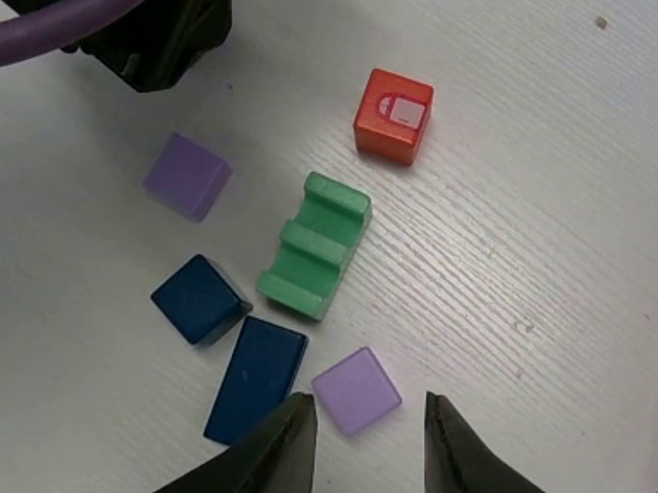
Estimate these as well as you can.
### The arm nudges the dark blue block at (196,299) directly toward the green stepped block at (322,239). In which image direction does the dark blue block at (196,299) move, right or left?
right

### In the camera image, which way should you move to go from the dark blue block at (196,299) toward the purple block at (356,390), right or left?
right

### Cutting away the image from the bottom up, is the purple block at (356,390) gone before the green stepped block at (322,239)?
yes

